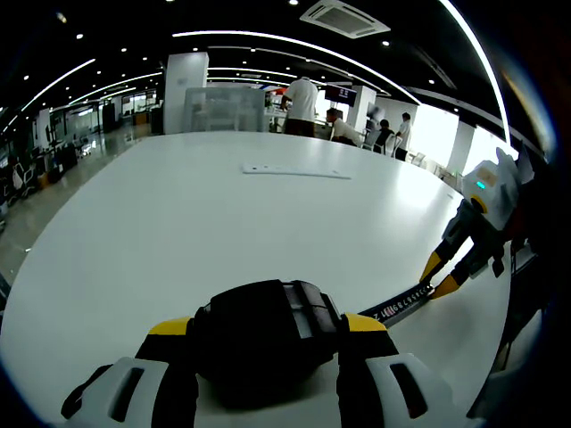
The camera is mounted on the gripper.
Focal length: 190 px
direct distance the surface at x=263, y=234–the surface at x=225, y=72 (centimeters) = 700.5
dist the surface at x=161, y=259 to the surface at x=323, y=224 (centimeters) = 22.5
lens-to-surface at x=323, y=224 distance (centimeters) = 27.9
